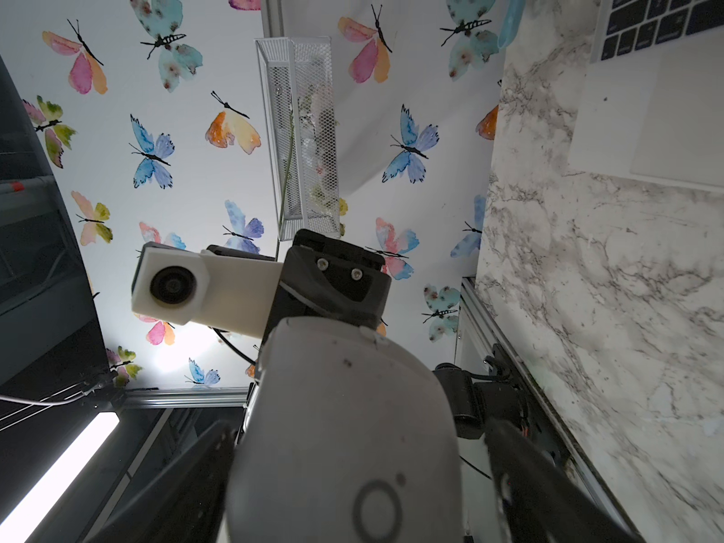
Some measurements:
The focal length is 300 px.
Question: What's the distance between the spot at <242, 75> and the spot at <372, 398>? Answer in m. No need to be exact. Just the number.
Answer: 0.67

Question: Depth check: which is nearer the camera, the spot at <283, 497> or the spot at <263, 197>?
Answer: spot at <283, 497>

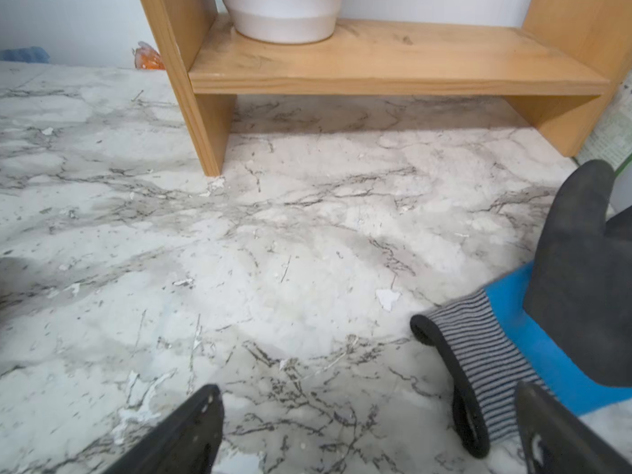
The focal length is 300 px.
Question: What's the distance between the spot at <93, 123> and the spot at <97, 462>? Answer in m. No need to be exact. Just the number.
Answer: 0.29

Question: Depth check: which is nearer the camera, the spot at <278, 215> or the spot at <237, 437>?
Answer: spot at <237, 437>

